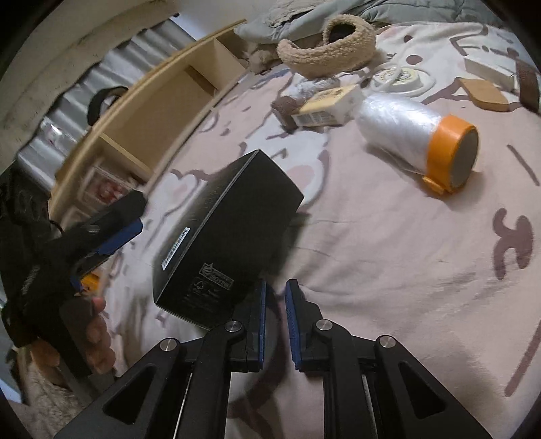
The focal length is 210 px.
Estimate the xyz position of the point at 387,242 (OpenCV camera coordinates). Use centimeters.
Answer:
(5.8, 0.5, 9.5)

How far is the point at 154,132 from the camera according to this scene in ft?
2.41

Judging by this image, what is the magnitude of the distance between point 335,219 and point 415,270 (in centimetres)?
6.0

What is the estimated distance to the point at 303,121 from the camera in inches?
8.28

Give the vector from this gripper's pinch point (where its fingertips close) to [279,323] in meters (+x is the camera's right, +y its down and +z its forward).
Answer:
(0.003, 0.013, -0.022)

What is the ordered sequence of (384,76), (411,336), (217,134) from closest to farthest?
(411,336) < (384,76) < (217,134)

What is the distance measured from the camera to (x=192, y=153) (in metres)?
0.41

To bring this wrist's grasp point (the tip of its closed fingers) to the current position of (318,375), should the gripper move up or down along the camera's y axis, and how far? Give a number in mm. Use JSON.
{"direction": "down", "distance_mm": 29}

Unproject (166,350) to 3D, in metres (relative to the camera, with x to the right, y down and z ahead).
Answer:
(-0.039, 0.043, 0.061)

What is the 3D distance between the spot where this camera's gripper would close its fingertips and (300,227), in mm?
45

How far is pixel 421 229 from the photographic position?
85mm

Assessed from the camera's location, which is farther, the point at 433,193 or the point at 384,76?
the point at 384,76

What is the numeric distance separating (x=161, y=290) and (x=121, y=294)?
280 mm

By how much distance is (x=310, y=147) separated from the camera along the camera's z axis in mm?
192

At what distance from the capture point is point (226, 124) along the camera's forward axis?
1.340ft

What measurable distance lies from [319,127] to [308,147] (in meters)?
0.03

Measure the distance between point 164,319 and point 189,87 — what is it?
1.11 metres

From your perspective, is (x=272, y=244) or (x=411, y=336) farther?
(x=272, y=244)

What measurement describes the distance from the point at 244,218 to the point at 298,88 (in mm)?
230

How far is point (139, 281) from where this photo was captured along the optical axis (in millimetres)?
252

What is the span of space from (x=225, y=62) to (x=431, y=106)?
102.8cm

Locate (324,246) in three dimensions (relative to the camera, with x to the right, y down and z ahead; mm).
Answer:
(30, 8, 119)

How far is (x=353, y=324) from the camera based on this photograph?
8.4cm

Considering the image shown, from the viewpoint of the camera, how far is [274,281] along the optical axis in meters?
0.13

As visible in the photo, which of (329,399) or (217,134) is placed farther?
(217,134)

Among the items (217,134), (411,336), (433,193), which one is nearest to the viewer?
(411,336)

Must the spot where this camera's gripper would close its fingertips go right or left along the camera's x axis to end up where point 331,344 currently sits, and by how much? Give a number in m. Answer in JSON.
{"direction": "right", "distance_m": 0.019}
